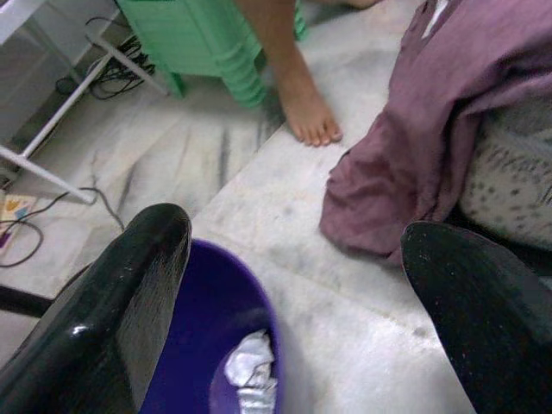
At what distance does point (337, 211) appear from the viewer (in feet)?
2.06

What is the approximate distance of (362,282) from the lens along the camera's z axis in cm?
59.4

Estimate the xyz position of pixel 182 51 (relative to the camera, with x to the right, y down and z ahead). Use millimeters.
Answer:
(-237, -391, 860)

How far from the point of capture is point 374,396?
50.9 centimetres

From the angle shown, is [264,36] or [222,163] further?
[222,163]

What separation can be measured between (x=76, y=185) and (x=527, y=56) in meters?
1.09

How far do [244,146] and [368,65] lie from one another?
1.200 ft

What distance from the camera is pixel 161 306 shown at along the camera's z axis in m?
0.08

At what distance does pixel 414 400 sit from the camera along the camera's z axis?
491mm

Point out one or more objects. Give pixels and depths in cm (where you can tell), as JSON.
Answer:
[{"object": "purple bucket", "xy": [216, 310]}, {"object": "green stool", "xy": [207, 42], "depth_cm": 78.2}]

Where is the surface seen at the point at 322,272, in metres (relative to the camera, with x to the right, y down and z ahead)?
(0.081, 0.118, 0.626)

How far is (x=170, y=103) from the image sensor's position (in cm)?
106.2

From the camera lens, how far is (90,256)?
2.768 feet

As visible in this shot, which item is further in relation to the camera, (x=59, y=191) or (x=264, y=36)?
(x=59, y=191)

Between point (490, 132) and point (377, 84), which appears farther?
point (377, 84)

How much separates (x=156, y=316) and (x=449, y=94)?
0.24m

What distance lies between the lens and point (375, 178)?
0.54m

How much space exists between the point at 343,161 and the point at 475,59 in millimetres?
444
